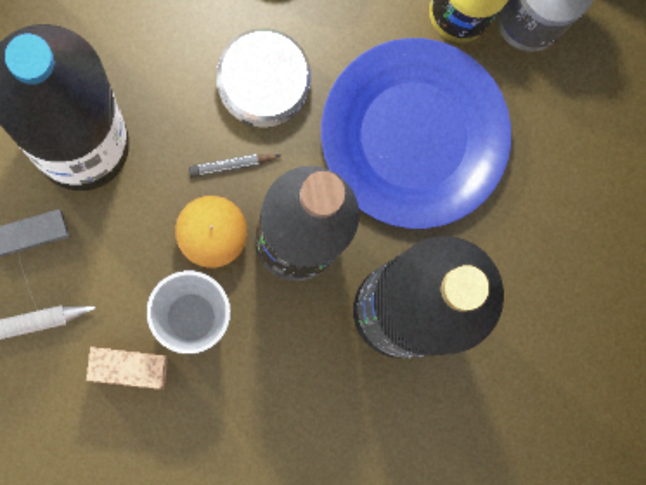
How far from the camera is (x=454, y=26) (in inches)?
44.50

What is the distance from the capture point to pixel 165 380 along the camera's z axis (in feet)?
3.655

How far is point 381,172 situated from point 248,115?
13.6cm

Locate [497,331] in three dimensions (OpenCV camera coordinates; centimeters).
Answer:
(16.4, 8.4, 114.6)

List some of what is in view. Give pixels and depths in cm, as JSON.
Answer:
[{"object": "bottle", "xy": [305, 222], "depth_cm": 89.5}, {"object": "box", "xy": [127, 368], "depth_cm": 105.0}, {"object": "plate", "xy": [416, 132], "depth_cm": 115.5}, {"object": "block", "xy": [26, 234], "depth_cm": 110.0}]

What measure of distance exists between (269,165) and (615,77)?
34.2 centimetres

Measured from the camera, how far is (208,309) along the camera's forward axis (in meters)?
1.121

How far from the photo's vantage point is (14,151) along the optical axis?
112.6 centimetres

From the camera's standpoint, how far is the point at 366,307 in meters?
1.034

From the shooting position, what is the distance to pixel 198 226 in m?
1.075

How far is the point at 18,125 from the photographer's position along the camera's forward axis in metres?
0.884

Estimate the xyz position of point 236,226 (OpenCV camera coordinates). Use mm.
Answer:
(-76, -14, 1083)

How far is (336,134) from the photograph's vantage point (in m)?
1.139
